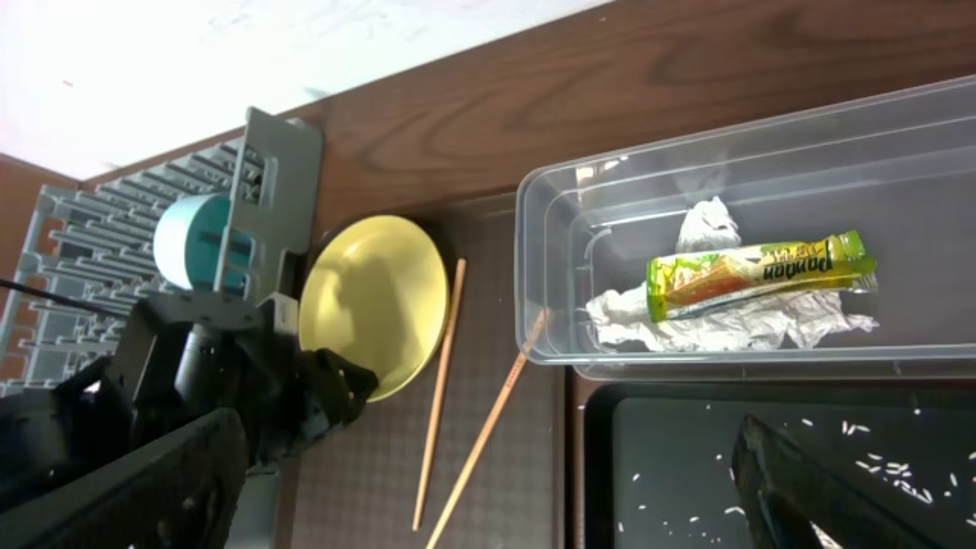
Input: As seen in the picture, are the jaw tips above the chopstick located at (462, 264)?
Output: no
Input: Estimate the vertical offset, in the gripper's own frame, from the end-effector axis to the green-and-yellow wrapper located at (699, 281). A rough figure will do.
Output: down 0.07 m
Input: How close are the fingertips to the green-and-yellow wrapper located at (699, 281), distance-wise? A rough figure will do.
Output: 0.28 m
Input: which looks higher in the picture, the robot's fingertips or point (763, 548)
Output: the robot's fingertips
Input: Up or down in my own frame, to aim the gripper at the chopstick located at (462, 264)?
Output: down
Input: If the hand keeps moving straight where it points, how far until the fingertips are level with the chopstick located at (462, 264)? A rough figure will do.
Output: 0.35 m
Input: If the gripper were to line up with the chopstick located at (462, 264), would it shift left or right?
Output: left
